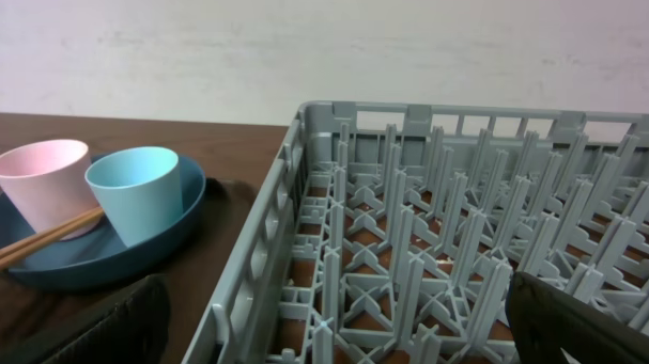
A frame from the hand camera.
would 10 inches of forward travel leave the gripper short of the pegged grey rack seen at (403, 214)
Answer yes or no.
No.
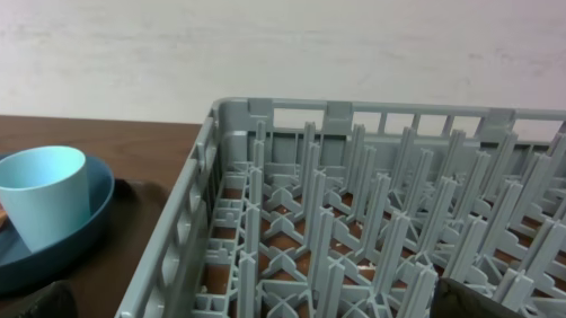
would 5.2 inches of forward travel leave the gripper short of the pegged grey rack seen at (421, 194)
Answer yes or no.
Yes.
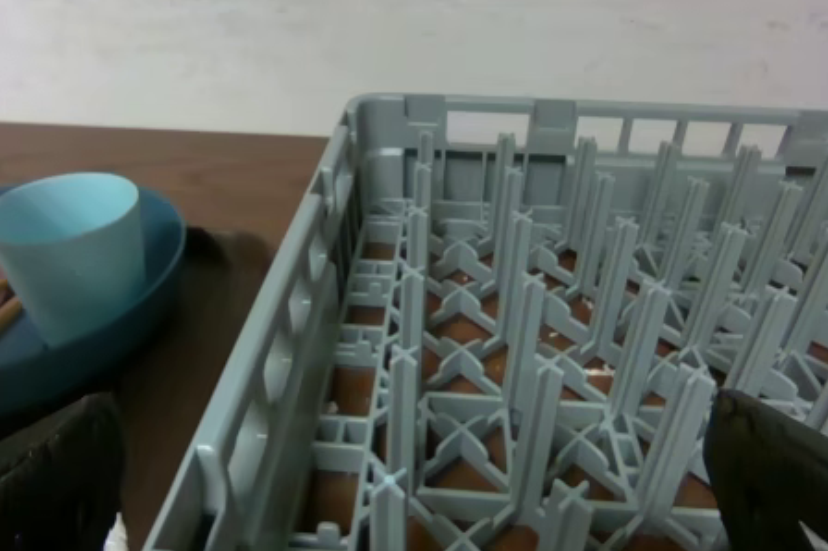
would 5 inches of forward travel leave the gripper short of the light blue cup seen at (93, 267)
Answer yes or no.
Yes.
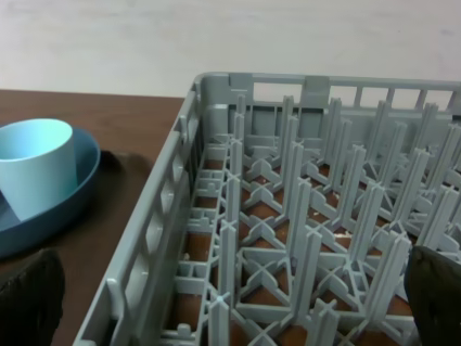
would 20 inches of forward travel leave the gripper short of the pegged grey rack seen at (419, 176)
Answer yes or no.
No.
